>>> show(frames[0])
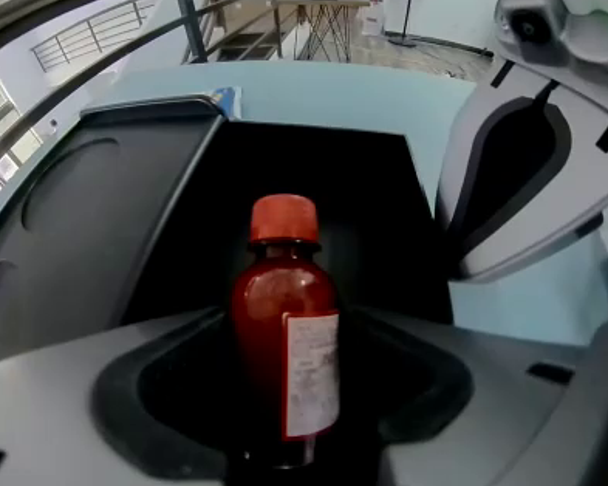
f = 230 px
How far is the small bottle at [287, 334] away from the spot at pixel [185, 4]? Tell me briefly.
111.5 centimetres
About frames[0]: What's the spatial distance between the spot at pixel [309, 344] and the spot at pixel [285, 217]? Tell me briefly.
Just about 4.8 centimetres.
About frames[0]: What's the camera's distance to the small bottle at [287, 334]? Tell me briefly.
Close to 7.8 centimetres.
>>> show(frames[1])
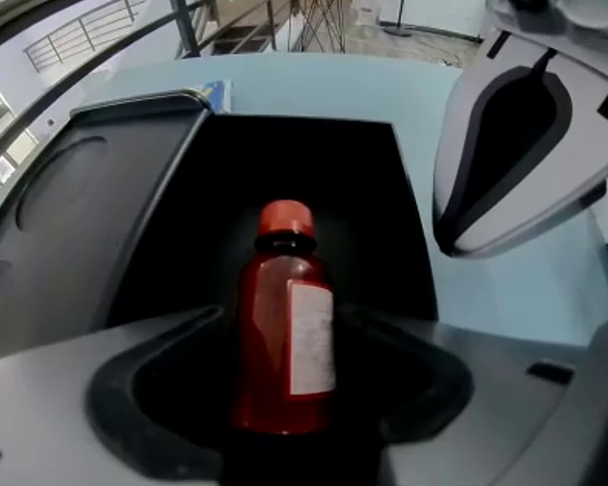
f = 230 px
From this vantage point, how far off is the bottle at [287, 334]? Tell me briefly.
8.7 centimetres or so.
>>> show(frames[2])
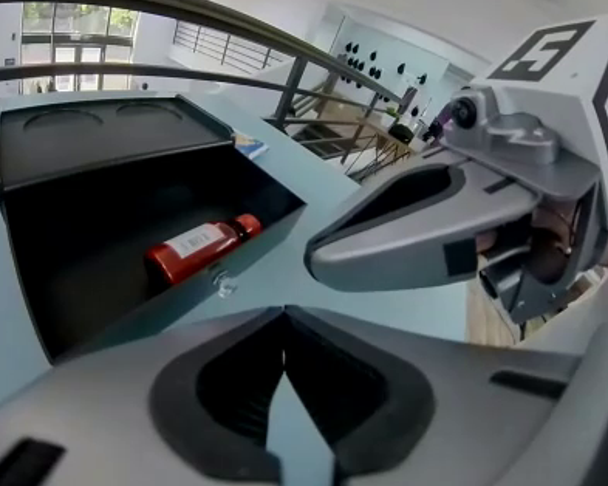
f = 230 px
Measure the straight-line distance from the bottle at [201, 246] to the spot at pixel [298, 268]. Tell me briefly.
Around 12.5 centimetres.
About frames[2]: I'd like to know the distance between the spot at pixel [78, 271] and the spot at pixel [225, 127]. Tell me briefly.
~22.1 centimetres
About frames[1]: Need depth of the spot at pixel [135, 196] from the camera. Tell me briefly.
About 9.5 centimetres.
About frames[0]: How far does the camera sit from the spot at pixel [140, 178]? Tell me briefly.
I'd say 10.2 centimetres.
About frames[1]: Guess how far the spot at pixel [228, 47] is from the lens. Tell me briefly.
Close to 235.2 centimetres.
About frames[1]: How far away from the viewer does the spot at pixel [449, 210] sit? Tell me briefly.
Roughly 10.4 centimetres.
